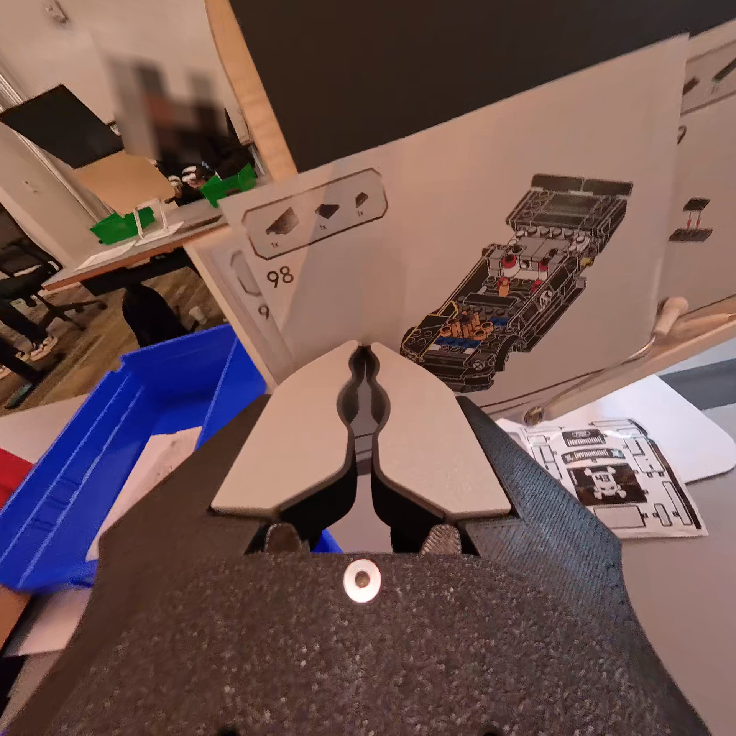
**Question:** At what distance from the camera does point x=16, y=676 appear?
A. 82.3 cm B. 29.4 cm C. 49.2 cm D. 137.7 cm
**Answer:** B.

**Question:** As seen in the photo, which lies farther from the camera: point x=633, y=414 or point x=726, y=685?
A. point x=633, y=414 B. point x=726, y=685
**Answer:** A.

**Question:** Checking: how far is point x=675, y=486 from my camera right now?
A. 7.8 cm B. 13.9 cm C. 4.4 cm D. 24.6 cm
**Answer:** D.

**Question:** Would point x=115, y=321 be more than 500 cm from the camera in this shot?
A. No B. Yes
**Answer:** A.

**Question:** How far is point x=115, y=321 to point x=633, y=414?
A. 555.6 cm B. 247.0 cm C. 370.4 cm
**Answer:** C.

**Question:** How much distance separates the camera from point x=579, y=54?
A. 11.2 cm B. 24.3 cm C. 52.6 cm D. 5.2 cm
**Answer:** A.

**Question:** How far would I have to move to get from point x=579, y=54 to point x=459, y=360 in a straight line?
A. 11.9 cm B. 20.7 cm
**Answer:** A.

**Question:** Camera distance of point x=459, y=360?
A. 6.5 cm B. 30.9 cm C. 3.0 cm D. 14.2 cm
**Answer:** D.

